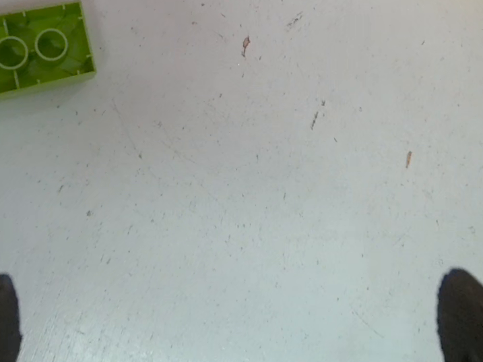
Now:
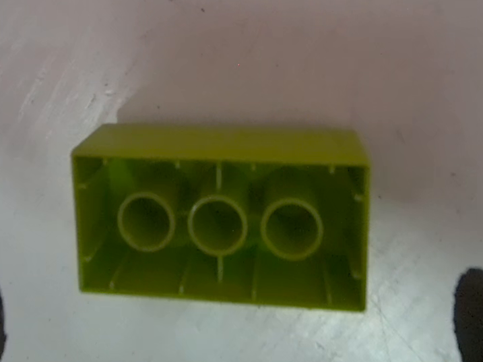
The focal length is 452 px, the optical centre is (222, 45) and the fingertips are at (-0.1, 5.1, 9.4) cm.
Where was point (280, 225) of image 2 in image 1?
[44, 45]
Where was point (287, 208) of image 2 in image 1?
[47, 34]
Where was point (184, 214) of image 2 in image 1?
out of view
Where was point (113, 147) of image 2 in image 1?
out of view
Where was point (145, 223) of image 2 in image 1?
out of view
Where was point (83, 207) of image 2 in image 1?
out of view
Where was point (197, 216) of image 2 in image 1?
out of view
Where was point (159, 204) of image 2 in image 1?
out of view
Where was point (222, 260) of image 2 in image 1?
[16, 72]
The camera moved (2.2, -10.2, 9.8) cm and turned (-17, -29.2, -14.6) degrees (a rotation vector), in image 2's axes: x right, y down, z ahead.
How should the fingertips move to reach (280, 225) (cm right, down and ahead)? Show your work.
Same point in image 1: (44, 45)
Lens distortion: small
With the camera's turn undone = (44, 45) rotated by (17, 29.2, 14.6) degrees = (303, -106)
Shift in y = -106 - 225 = -331 px
Pixels from centre = -106 - 45 = -151 px
Depth = (focal length * move down - pixels from centre * move ahead) / shift = (452 * (-10.2) - (-151) * 9.8) / (-331) = (-4610.4 - (-1479.8)) / (-331) = -3130.6 / (-331) = 9.5 cm
Right of the camera: about 1.2 cm
Down from the camera: about 3.5 cm
From the fingertips = (right, down, depth) - fingertips = (1.2, 3.5, 9.5) - (-0.1, 5.1, 9.4) = (1.3, -1.6, 0.1) cm
Would the fingertips close on that exact spot? maybe
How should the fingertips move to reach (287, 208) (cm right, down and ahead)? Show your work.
Same point in image 1: (47, 34)
Lens distortion: small
With the camera's turn undone = (47, 34) rotated by (17, 29.2, 14.6) degrees = (308, -117)
Shift in y = -117 - 208 = -325 px
Pixels from centre = -117 - 45 = -162 px
Depth = (focal length * move down - pixels from centre * move ahead) / shift = (452 * (-10.2) - (-162) * 9.8) / (-325) = (-4610.4 - (-1587.6)) / (-325) = -3022.8 / (-325) = 9.3 cm
Right of the camera: about 1.3 cm
Down from the camera: about 3.1 cm
From the fingertips = (right, down, depth) - fingertips = (1.3, 3.1, 9.3) - (-0.1, 5.1, 9.4) = (1.4, -2.0, -0.1) cm
Would the fingertips close on that exact spot? no
